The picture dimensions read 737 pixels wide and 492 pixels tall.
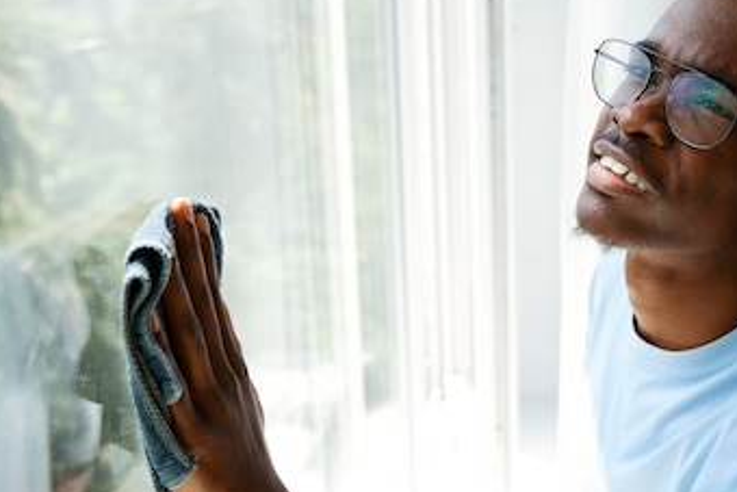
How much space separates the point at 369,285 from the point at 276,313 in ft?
1.19

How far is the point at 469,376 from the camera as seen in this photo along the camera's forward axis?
71.1 inches

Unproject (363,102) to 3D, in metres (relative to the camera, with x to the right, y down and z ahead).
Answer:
(-0.01, -0.19, 1.35)

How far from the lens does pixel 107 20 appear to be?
0.69m

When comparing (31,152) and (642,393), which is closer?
(31,152)

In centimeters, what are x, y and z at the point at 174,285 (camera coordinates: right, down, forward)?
(-11, 2, 60)

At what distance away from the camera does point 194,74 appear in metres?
0.83

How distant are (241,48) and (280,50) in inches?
4.6

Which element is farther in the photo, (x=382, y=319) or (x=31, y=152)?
(x=382, y=319)

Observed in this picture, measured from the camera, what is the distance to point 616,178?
91 cm

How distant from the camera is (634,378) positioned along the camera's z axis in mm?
1000

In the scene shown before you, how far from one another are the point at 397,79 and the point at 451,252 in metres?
0.37

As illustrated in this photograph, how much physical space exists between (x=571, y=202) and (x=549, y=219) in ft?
1.34

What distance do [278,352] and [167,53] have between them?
395mm

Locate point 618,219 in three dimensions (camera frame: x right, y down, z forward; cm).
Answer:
(22, -2, 90)

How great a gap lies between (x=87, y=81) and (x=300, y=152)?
47 centimetres

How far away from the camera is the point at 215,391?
0.63 metres

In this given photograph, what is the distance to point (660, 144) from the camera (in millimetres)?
898

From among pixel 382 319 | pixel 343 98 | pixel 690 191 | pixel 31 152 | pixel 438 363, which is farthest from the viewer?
pixel 438 363

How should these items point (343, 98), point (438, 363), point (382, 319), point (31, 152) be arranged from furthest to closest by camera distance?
point (438, 363), point (382, 319), point (343, 98), point (31, 152)

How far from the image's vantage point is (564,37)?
5.82ft

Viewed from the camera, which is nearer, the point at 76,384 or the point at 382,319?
the point at 76,384

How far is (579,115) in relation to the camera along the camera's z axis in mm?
1428
